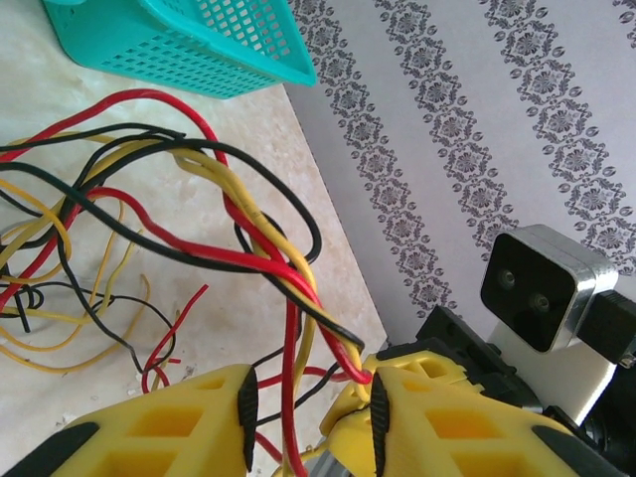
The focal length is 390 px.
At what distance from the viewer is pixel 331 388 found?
43.4 cm

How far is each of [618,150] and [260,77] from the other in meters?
0.487

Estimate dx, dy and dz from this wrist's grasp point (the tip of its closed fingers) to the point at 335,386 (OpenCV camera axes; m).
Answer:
(0.026, 0.129, 0.348)

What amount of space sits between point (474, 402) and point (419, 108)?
2.027 ft

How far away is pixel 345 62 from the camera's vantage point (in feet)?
2.163

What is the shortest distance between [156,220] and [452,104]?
0.490 m

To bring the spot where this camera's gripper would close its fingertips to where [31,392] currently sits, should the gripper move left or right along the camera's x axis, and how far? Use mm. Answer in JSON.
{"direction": "left", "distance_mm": 143}

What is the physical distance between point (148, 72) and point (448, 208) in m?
0.476

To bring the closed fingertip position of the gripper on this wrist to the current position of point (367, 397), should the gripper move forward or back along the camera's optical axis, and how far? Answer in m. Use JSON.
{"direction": "forward", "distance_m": 0.057}

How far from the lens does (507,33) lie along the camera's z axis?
21.84 inches

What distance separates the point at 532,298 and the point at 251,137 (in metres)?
0.393

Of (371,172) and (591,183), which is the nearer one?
(591,183)

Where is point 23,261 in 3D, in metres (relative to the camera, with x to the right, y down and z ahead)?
(-0.160, 0.011, 0.215)

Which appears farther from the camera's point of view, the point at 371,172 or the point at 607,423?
the point at 371,172

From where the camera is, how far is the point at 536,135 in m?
0.560

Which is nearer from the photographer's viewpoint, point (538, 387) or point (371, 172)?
point (538, 387)

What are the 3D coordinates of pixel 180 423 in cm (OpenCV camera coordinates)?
(-2.4, 3.3, 7.0)

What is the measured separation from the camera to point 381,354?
17.3 cm

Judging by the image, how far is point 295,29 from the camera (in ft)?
1.426

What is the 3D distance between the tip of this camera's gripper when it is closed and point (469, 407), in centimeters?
3.6

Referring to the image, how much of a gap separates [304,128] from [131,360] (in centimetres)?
54.8

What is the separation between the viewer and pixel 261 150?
1.609 feet

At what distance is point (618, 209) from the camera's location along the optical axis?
533 mm

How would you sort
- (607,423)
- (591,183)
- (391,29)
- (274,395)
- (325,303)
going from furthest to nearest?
(391,29) → (591,183) → (325,303) → (274,395) → (607,423)

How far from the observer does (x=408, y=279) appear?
2.200ft

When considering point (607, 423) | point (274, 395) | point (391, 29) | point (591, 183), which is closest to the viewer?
point (607, 423)

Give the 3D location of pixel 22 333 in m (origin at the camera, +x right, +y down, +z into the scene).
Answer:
(-0.151, 0.048, 0.202)
